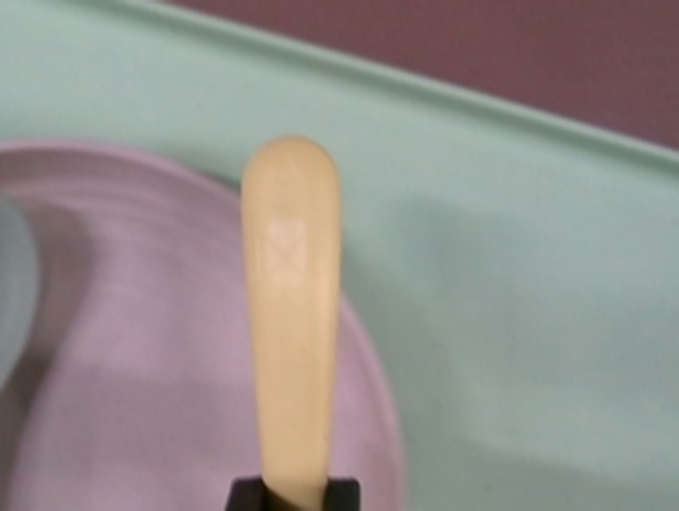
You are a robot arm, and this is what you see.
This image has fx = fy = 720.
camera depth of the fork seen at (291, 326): 13 centimetres.
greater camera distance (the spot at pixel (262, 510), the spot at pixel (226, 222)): The spot at pixel (226, 222).
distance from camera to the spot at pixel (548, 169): 22 centimetres.
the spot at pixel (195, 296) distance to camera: 22 centimetres.
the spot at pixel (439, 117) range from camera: 22 centimetres.
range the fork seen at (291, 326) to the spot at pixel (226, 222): 8 centimetres.
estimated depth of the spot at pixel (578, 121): 22 centimetres.
